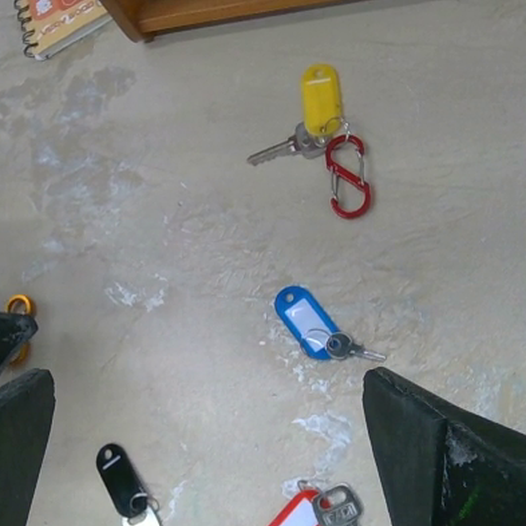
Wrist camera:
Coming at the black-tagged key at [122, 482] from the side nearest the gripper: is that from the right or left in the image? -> Right.
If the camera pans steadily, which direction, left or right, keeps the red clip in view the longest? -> Right.
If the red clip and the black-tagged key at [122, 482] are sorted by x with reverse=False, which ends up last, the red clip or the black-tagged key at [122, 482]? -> The red clip.
